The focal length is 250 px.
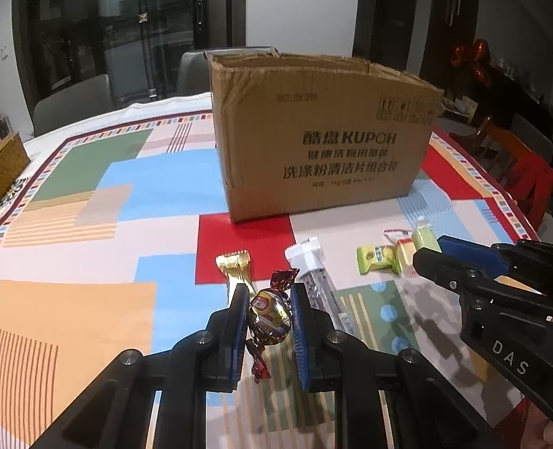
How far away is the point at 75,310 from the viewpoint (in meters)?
0.169

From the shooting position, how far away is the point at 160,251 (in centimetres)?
22.6

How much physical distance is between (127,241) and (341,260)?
0.732 feet

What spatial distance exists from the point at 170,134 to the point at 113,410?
455 mm

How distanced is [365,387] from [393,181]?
0.264 m

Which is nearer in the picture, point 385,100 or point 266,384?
point 266,384

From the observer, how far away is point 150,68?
1.126 metres

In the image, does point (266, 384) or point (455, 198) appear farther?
point (455, 198)

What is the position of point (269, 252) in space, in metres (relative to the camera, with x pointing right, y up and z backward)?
(-0.007, -0.026, -0.233)

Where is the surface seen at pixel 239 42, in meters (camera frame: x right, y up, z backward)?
(-0.187, 0.958, -1.039)

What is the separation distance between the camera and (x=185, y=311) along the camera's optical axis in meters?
0.185

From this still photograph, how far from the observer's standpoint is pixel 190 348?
0.067 meters

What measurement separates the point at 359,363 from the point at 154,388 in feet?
0.211

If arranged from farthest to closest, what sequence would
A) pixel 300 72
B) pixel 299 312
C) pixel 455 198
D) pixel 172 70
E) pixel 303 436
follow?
pixel 172 70 > pixel 455 198 > pixel 300 72 > pixel 303 436 > pixel 299 312

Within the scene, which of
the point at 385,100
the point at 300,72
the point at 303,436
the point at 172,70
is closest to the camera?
the point at 303,436

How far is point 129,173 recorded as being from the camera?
12.61 inches

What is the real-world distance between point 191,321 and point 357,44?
3.958m

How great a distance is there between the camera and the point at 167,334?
16.9 cm

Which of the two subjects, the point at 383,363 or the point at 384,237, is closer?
the point at 383,363

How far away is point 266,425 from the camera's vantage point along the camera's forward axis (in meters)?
0.128

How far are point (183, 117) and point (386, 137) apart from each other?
425 mm

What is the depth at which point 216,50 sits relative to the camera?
2.390ft

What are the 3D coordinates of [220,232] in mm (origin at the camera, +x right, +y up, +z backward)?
(-56, -8, -247)
